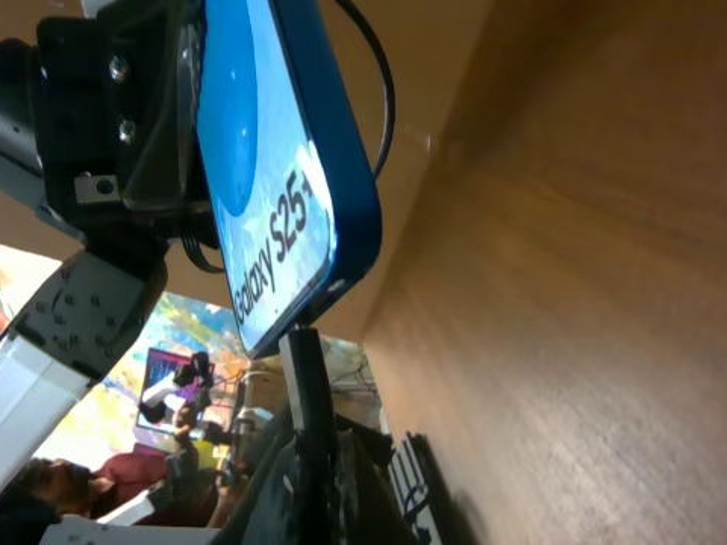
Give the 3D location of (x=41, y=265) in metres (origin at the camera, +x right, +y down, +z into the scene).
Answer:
(-1.422, -0.030, 2.058)

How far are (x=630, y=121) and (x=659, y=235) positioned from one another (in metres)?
0.115

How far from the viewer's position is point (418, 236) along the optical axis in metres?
0.808

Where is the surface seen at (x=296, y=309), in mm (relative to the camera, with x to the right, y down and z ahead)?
(-13, 7, 91)

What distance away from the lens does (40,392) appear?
271 mm

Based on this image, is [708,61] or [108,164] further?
[708,61]

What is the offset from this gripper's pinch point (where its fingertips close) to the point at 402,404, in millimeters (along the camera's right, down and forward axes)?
(61, 151, 602)

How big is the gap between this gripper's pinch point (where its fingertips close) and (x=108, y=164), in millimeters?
137

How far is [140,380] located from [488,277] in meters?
2.281

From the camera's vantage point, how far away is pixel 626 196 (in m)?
0.404

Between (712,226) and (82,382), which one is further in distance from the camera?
(712,226)

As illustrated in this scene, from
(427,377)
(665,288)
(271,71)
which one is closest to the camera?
(271,71)

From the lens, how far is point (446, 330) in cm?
63.0

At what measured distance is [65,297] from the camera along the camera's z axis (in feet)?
0.831

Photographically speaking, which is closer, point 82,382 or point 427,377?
point 82,382

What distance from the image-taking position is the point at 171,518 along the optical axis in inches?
54.27

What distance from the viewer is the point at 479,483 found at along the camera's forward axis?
48.4cm

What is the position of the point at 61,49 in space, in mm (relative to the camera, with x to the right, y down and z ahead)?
(-101, -75, 156)

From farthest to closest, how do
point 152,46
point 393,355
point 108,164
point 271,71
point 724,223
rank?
1. point 393,355
2. point 724,223
3. point 108,164
4. point 152,46
5. point 271,71

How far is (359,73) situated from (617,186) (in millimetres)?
495

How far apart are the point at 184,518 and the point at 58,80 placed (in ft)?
4.970

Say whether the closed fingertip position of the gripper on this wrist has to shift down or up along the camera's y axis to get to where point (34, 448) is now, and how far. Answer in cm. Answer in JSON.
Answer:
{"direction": "down", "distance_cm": 7.4}

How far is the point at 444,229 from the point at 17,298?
215.6 centimetres

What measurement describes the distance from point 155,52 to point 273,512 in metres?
0.142

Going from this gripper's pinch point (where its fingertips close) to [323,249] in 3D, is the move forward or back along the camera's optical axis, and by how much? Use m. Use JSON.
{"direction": "back", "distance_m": 0.019}

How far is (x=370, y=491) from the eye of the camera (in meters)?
0.068

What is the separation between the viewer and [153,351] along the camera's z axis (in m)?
2.368
